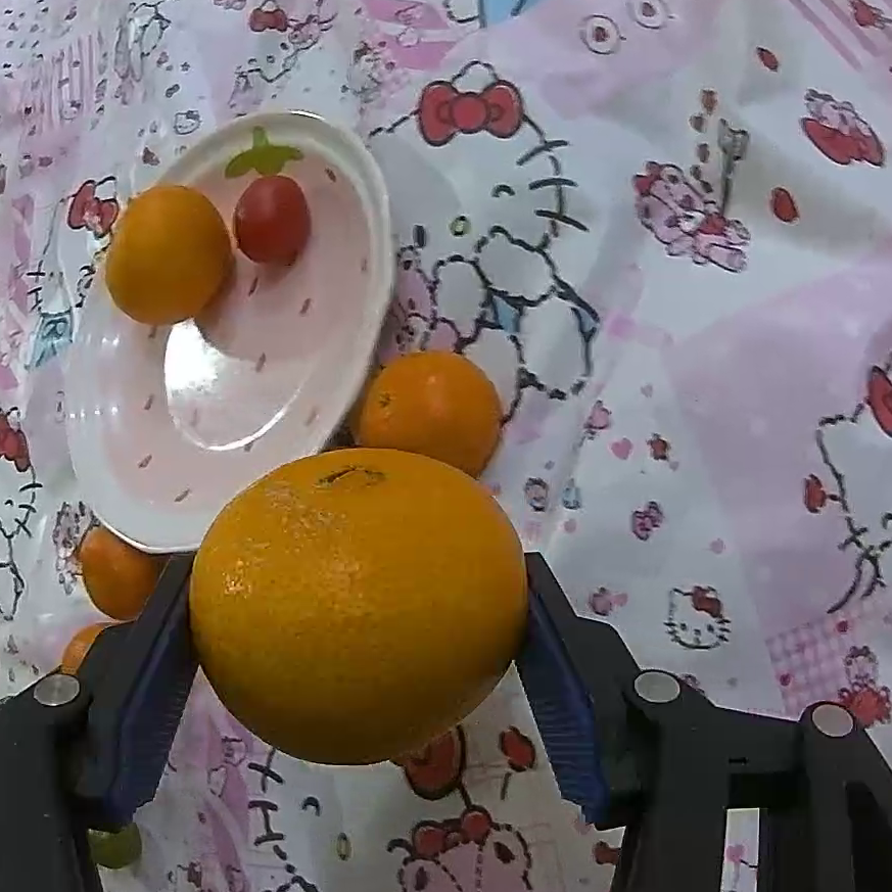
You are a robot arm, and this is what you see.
Q: For someone behind the camera facing the same way, is the plate at [179, 416] on their left-hand side?
A: yes
Q: Which side should I shove the red cherry tomato at [270, 214] from, right or left, so it slides out of the frame across the more distant side edge?
A: left
